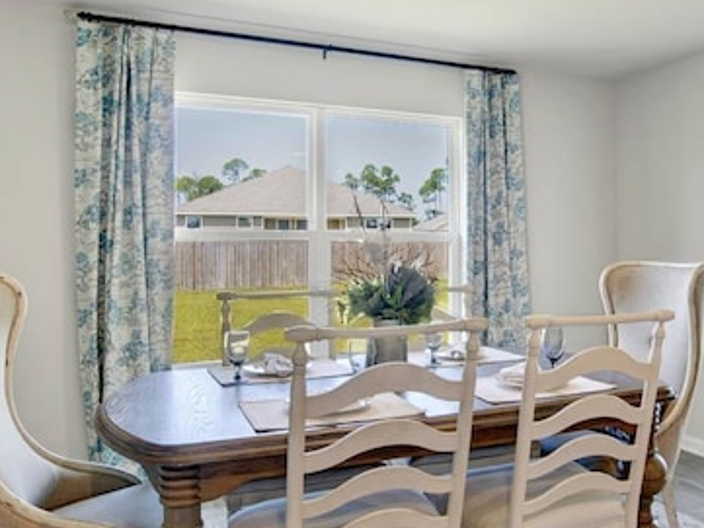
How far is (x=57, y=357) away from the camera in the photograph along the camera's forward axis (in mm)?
3414

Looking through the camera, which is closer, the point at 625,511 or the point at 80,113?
the point at 625,511

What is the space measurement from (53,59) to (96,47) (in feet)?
0.74

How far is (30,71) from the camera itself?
337 cm

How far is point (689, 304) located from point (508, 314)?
1.60 m

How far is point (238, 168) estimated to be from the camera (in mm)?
3778

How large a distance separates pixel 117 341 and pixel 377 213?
157 centimetres

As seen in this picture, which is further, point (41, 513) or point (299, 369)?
point (41, 513)

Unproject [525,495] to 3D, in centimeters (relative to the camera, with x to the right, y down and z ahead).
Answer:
(51, 68, 191)

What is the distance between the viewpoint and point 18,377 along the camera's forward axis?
3364mm

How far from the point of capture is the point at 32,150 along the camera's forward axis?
3.38 metres

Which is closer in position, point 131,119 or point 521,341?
point 131,119

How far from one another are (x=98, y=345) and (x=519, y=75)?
293cm

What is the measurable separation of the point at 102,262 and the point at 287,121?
124 cm

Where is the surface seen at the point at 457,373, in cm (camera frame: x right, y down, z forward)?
(38, 39, 237)

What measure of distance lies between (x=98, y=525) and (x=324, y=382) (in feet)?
2.62

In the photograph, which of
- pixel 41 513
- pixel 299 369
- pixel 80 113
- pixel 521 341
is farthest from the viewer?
pixel 521 341

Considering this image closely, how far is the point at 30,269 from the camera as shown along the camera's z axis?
11.1ft

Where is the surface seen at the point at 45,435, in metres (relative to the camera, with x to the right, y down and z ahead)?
(-1.43, 0.81, 3.40)

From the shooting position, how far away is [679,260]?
12.9 feet

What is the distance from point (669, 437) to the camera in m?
2.49

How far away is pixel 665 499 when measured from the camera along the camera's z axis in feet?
8.71

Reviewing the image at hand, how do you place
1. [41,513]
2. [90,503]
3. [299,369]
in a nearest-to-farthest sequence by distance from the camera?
[299,369], [41,513], [90,503]
